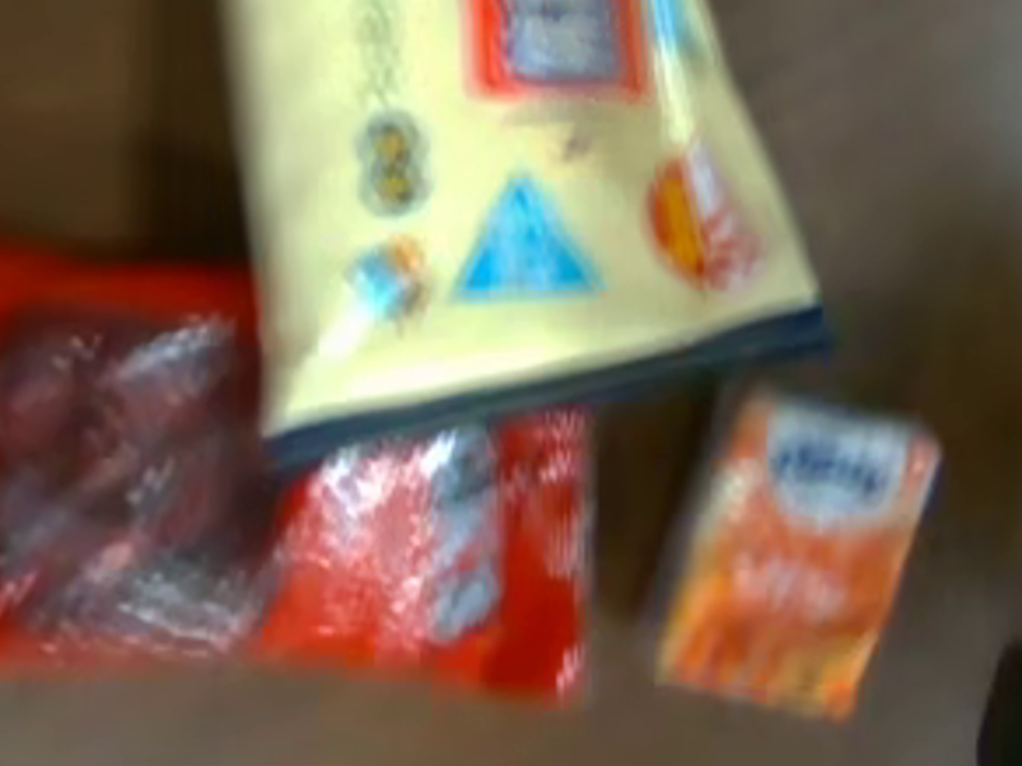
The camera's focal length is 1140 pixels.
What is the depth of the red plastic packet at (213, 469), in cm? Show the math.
Real span ~ 9.1 cm
Edges: (210, 659), (218, 270)
Span in the image = sqrt((218 - 210)**2 + (659 - 270)**2) = 389 px
Distance = focal length * real span / span in the image = 1140 * 9.1 / 389 = 26.7 cm
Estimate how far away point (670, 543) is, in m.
0.30
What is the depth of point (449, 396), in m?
0.25
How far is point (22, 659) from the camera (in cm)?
28.9
